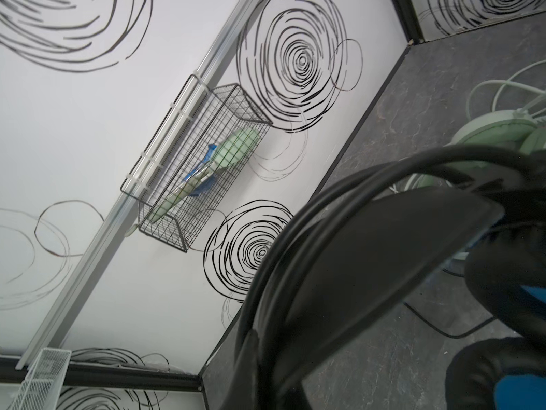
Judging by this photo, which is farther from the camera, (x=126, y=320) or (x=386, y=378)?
(x=126, y=320)

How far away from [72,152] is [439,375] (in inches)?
27.82

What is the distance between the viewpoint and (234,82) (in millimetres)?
530

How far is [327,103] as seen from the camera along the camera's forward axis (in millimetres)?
661

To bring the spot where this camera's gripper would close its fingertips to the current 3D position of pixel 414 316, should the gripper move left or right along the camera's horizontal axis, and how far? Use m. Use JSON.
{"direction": "right", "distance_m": 0.240}

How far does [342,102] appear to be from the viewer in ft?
2.230

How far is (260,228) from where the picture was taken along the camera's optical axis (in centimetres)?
68.7

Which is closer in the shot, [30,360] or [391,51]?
[30,360]

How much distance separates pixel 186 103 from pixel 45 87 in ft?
0.745

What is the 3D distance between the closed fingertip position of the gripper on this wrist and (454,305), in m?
0.399

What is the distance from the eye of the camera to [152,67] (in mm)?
443

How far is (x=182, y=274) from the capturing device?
61.6cm

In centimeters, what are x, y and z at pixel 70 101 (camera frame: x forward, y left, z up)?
(40.1, 36.3, 17.2)

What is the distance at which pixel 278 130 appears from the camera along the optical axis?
2.032 feet

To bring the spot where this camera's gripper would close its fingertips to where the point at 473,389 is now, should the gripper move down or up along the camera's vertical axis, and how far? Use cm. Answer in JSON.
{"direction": "down", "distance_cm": 4.8}

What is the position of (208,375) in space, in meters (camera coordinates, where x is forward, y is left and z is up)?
(0.664, 0.192, -0.471)

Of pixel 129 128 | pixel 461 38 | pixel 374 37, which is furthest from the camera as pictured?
pixel 374 37

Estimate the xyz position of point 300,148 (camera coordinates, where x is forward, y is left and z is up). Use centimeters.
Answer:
(66.6, -7.8, 15.1)

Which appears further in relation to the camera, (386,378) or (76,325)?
(76,325)

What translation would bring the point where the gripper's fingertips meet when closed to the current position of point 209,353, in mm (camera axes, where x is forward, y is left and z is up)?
(633, 204, -395)

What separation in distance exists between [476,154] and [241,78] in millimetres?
537

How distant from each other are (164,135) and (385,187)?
478 mm

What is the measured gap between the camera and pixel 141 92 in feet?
1.461

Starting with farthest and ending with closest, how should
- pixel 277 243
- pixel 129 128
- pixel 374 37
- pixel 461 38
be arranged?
pixel 374 37 → pixel 461 38 → pixel 129 128 → pixel 277 243

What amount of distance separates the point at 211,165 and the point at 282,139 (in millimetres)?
306

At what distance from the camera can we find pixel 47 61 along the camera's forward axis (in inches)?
14.66

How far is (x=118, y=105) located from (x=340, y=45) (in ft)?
1.839
